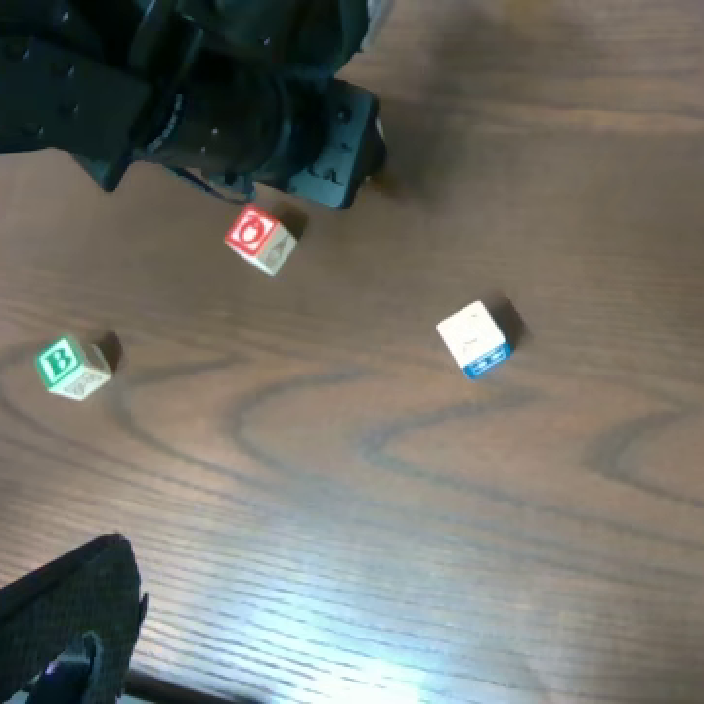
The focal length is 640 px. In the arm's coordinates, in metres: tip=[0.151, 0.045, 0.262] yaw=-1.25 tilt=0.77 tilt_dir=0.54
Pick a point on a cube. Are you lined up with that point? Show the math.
Cube: pixel (259, 237)
Going straight down, the gripper lands at: (545, 565)
Gap right in the picture ≈ -0.174 m
Gap up in the picture ≈ 0.203 m
Picture right, in the arm's axes = (cos(yaw), sin(yaw)) = (cos(-1.25), sin(-1.25)) = (0.315, -0.949)
Picture up, in the arm's axes = (-sin(yaw), cos(yaw)) = (0.949, 0.315)
Move = gap right · picture right + gap up · picture up = -0.174 · (0.315, -0.949) + 0.203 · (0.949, 0.315) = (0.138, 0.229) m
New position = tip + move = (0.151, 0.045) + (0.138, 0.229) = (0.289, 0.274) m
Distance to move = √(0.138² + 0.229²) = 0.267 m
Lined up (within 0.02 m)? 0.267 ≥ 0.02, so no
